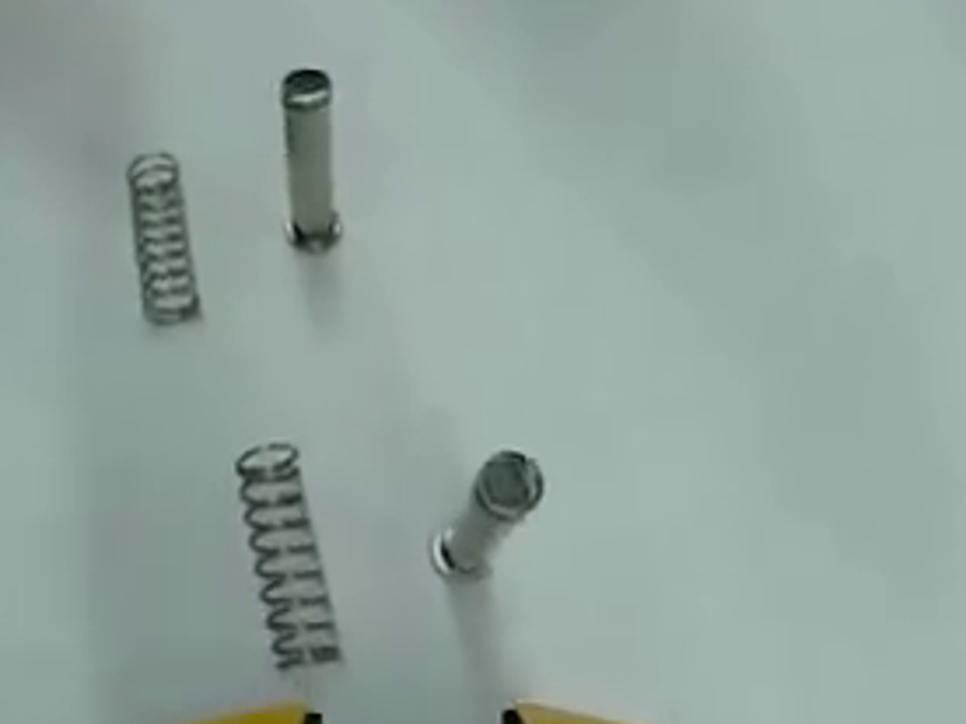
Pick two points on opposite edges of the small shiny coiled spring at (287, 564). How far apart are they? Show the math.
Physical size ≈ 5.4 cm
Endpoints: (260, 445), (310, 663)
Apparent size = sqrt((310 - 260)^2 + (663 - 445)^2) = 224 px
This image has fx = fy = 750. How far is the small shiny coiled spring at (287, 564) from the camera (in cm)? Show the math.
Depth = focal length * physical size / apparent size = 750 * 5.4 / 224 = 18.1 cm
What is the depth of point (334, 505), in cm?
17.7
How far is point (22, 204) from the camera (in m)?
0.211
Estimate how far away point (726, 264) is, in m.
0.213
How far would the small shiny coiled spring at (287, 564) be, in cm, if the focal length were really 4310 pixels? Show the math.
Depth = focal length * physical size / apparent size = 4310 * 5.4 / 224 = 103.9 cm
